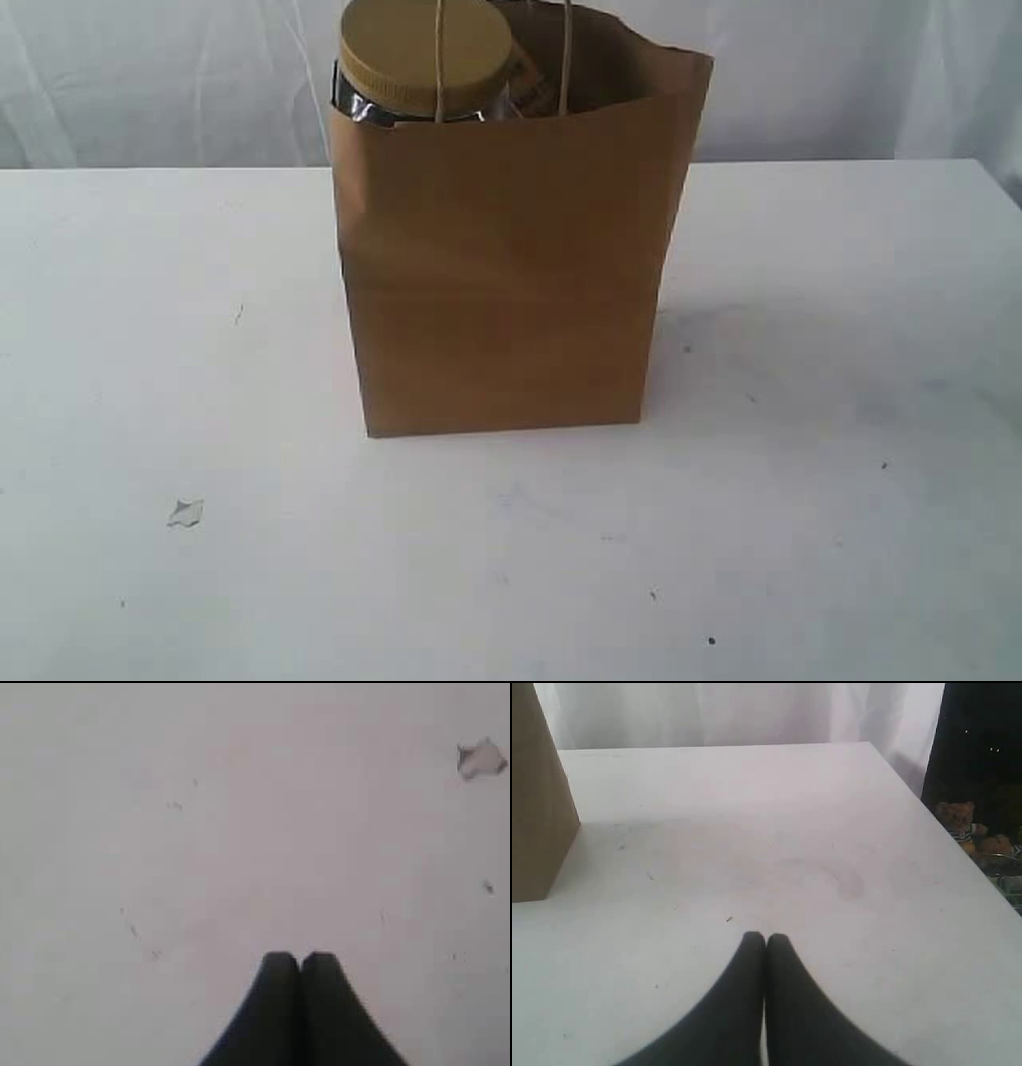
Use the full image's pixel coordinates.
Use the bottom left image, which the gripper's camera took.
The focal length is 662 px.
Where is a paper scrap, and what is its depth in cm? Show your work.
Position in the image: (481, 760)
Edge pixels: (457, 764), (502, 753)
Size in the image = sqrt((502 - 457)^2 + (764 - 753)^2) = 46 px
True size ≈ 1.9 cm
Distance from the camera = focal length * true size / size in the image = 662 * 1.9 / 46 = 27.3 cm
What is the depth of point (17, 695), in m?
0.394
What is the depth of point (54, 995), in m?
0.248
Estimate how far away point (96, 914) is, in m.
0.269
